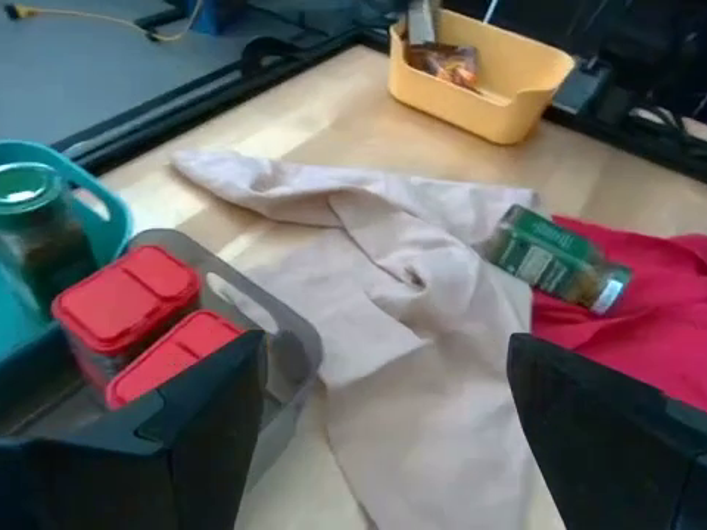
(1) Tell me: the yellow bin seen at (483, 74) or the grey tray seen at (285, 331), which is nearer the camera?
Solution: the grey tray
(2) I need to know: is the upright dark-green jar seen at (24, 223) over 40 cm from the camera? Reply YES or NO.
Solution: NO
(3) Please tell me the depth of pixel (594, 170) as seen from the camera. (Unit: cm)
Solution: ~57.6 cm
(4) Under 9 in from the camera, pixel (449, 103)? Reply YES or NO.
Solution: NO
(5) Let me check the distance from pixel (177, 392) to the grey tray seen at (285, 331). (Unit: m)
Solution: ~0.189 m
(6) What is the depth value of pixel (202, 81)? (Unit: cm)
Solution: ~240.1 cm
